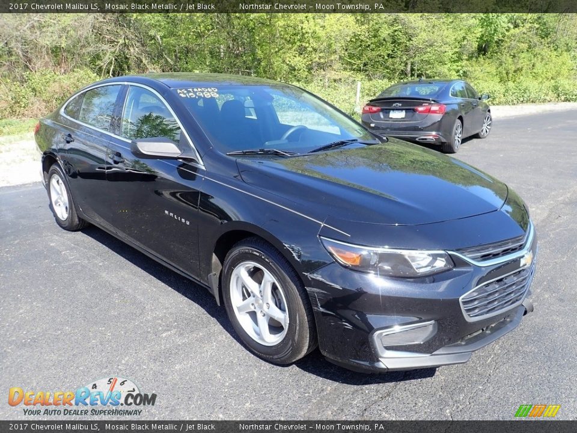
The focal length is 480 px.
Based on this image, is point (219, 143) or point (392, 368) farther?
point (219, 143)

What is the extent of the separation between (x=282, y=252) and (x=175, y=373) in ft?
3.19

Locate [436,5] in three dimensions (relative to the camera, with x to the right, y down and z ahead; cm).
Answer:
(928, -1320, 3038)

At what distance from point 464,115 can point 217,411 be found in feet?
30.0

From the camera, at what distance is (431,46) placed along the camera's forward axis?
1121 inches

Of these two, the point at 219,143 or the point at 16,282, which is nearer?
the point at 219,143

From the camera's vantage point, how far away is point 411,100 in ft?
30.8

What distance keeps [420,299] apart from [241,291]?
1.17m

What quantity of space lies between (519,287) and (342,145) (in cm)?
161

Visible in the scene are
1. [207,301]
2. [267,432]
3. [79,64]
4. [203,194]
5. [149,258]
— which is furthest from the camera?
[79,64]

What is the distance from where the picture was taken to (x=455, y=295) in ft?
7.94

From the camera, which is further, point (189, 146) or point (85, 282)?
point (85, 282)

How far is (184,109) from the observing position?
136 inches

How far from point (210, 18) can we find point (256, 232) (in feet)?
57.9

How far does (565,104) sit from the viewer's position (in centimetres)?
2494

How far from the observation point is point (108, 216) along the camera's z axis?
13.4 ft

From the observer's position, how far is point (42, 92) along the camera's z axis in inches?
534

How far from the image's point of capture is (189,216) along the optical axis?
3.20 m

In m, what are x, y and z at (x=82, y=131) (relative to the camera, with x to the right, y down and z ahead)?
(-1.87, -0.77, 4.41)

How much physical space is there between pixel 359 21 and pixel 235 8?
10146 mm

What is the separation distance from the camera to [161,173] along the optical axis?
3.40 m

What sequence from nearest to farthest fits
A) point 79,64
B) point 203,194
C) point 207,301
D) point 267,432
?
point 267,432, point 203,194, point 207,301, point 79,64

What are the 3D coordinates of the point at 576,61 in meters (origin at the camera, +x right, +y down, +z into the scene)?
(22.25, -12.00, 37.44)
